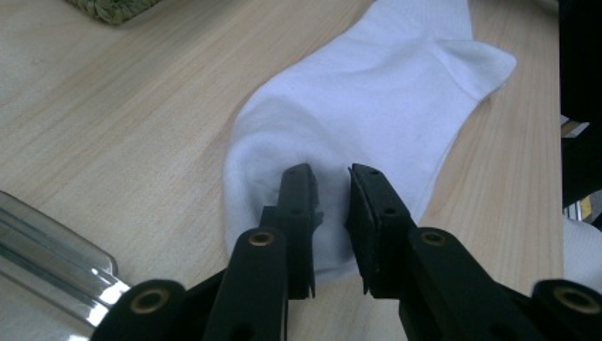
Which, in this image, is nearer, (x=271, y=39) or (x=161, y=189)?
(x=161, y=189)

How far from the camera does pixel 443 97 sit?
16.8 centimetres

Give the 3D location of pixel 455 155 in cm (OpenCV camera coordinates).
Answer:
(7.8, -0.8, 15.7)

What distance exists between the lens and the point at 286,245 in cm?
6.6

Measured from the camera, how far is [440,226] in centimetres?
12.8

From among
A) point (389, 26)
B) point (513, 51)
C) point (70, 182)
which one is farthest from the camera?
point (513, 51)

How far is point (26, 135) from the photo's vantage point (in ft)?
0.326

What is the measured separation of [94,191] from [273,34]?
0.110 m

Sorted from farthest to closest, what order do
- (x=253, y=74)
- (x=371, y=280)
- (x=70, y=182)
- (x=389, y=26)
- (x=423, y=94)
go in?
(x=389, y=26)
(x=423, y=94)
(x=253, y=74)
(x=70, y=182)
(x=371, y=280)

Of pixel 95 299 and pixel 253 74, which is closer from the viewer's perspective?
pixel 95 299

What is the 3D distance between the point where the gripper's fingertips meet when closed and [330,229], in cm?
2.2

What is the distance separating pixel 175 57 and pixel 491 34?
22.8 centimetres

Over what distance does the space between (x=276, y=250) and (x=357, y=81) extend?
0.109 m

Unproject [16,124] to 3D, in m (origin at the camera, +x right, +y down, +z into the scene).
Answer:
(-0.094, -0.015, 0.100)

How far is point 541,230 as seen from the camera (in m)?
0.152

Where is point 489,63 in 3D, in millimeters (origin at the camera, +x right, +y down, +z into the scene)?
(114, -65, 185)

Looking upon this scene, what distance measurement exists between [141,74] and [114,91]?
1.3cm

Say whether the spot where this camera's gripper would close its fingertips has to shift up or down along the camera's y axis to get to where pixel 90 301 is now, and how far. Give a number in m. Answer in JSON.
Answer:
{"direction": "down", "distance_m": 0.028}

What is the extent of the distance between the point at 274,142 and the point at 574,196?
0.453 meters

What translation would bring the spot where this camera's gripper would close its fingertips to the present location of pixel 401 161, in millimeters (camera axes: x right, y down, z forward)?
(32, -11, 16)

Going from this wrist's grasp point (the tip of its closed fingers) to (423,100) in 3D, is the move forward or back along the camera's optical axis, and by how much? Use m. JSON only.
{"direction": "forward", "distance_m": 0.048}

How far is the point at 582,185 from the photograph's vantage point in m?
0.366

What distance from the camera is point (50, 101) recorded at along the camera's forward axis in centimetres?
10.7

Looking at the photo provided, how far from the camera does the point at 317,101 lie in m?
0.130

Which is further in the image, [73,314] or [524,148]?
[524,148]

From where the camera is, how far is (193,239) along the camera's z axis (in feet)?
0.330
